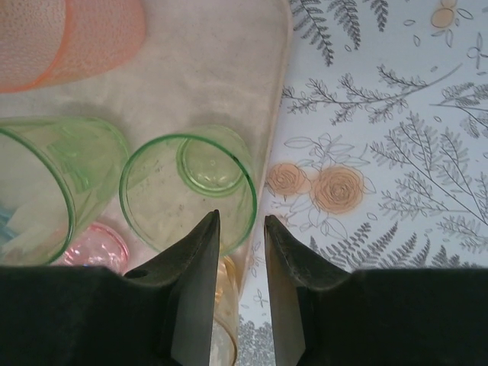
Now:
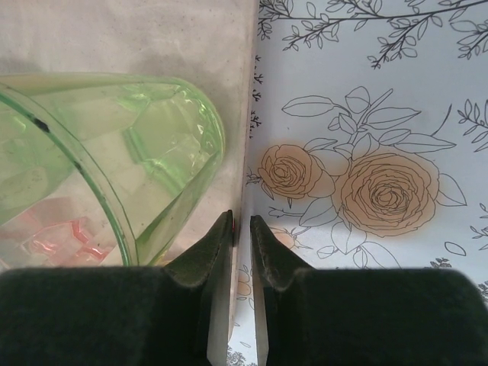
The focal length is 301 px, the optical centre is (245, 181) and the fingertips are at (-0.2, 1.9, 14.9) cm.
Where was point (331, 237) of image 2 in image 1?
[308, 217]
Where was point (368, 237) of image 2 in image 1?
[329, 215]
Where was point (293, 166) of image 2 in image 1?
[288, 176]
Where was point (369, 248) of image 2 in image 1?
[329, 221]
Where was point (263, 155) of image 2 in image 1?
[270, 169]
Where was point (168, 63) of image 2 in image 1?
[218, 116]
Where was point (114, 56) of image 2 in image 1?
[179, 107]
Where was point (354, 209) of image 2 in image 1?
[322, 199]
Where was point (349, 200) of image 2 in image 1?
[319, 194]
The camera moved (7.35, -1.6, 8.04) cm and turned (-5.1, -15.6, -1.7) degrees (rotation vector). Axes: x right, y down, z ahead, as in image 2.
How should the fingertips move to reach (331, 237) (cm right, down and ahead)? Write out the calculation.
In image 1: (308, 217)
Lens distortion: small
Without the rotation = (308, 217) rotated by (5.1, 15.6, 1.7) degrees = (399, 195)
Parallax in x = 399 − 331 = 68 px
Pixels from centre = 399 − 245 = 154 px
Depth = (focal length × move right − pixels from centre × move ahead) ÷ parallax = (301 × 7.35 − 154 × 8.04) ÷ 68 = (2212.35 − 1238.16) ÷ 68 = 974.19 ÷ 68 = 14.3 cm
Right of the camera = (x − centre x) × depth ÷ focal length = (331 − 245) × 14.3 ÷ 301 = 4.1 cm
Down from the camera = (y − centre y) × depth ÷ focal length = (237 − 181) × 14.3 ÷ 301 = 2.7 cm
From the fingertips = (right, down, depth) − fingertips = (4.1, 2.7, 14.3) − (-0.2, 1.9, 14.9) = (4.3, 0.8, -0.6) cm
Between the fingers? maybe
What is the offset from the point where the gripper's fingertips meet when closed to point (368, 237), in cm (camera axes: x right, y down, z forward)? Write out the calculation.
In image 1: (329, 215)
Lens distortion: small
Without the rotation = (329, 215) rotated by (5.1, 15.6, 1.7) degrees = (425, 195)
Parallax in x = 425 − 368 = 57 px
Pixels from centre = 425 − 245 = 180 px
Depth = (focal length × move right − pixels from centre × move ahead) ÷ parallax = (301 × 7.35 − 180 × 8.04) ÷ 57 = (2212.35 − 1447.2) ÷ 57 = 765.15 ÷ 57 = 13.4 cm
Right of the camera = (x − centre x) × depth ÷ focal length = (368 − 245) × 13.4 ÷ 301 = 5.5 cm
Down from the camera = (y − centre y) × depth ÷ focal length = (237 − 181) × 13.4 ÷ 301 = 2.5 cm
From the fingertips = (right, down, depth) − fingertips = (5.5, 2.5, 13.4) − (-0.2, 1.9, 14.9) = (5.7, 0.6, -1.5) cm
Between the fingers? no
